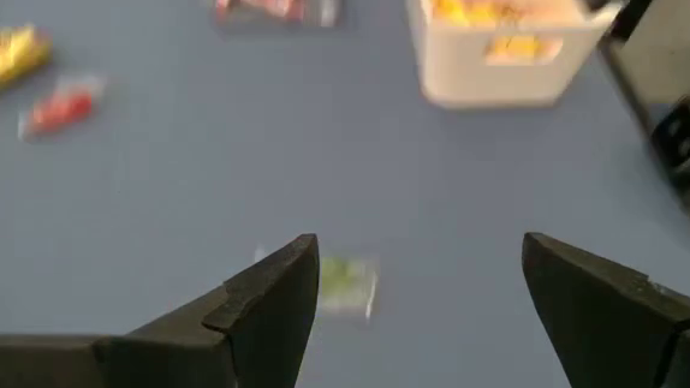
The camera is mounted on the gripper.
what in-plane offset gets the end effector aligned with the white bin near (467, 81) in the wrist cam view
Report lengths in mm. Approximately 54 mm right and 31 mm up.
how far forward must the claw go to be level with the white bin near (467, 81)
Report lengths in mm. 215 mm more.
